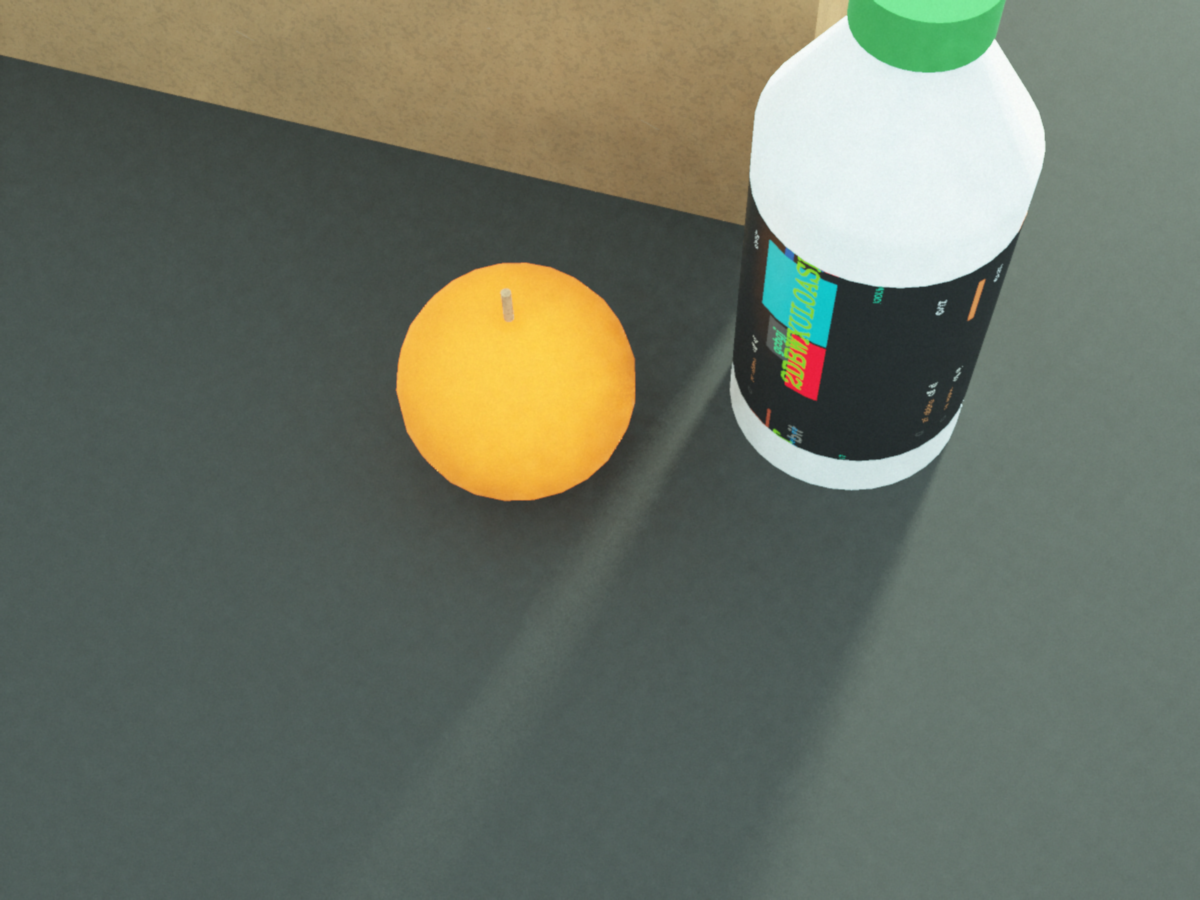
Tell me how far into the scene the bottle located at (x=878, y=237) sits, measured from the camera. Measure in mm. Answer in a sentence.
=> The distance from the camera to the bottle located at (x=878, y=237) comes out to 318 mm.
Tell me the distance between the camera and pixel (x=1010, y=138). Measure in mm. Tell me briefly.
=> Measured from the camera, pixel (x=1010, y=138) is 317 mm away.
What distance is pixel (x=62, y=252) from the camera at, in mm? Tell me briefly.
=> Pixel (x=62, y=252) sits 454 mm from the camera.
At what distance from the camera does pixel (x=726, y=423) appear, in mm? Tell me briefly.
=> The photo places pixel (x=726, y=423) at a depth of 418 mm.
depth of pixel (x=1161, y=10)
Measure in mm. Tell me briefly.
=> The distance between the lens and pixel (x=1161, y=10) is 496 mm.
